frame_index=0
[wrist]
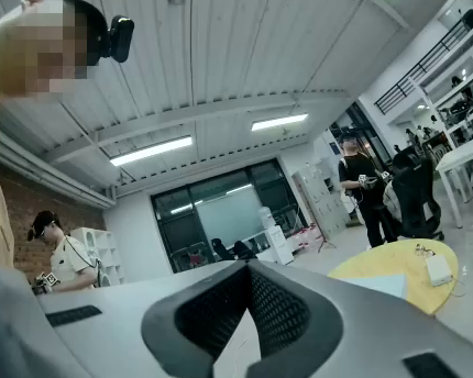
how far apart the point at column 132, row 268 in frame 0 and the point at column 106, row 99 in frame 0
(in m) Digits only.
3.93
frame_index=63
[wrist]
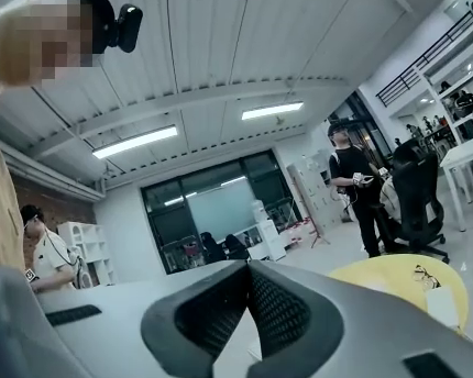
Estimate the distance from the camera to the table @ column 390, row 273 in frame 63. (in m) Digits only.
0.52
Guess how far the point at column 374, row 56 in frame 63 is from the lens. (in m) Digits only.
2.41
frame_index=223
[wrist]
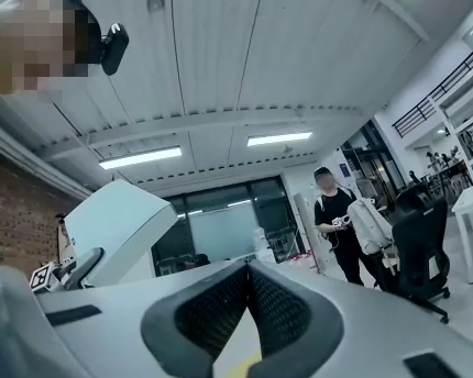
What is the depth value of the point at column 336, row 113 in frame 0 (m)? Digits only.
4.32
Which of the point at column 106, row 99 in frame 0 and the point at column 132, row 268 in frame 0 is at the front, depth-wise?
point at column 106, row 99 in frame 0
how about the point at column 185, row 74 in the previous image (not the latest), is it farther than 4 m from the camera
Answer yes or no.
No
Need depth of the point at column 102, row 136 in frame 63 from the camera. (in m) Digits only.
2.57
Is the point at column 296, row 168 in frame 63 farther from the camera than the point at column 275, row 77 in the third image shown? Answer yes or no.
Yes
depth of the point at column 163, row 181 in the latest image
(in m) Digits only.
4.66
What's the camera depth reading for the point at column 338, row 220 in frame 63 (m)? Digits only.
4.43
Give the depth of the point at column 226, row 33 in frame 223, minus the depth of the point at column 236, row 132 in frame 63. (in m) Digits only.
-3.00
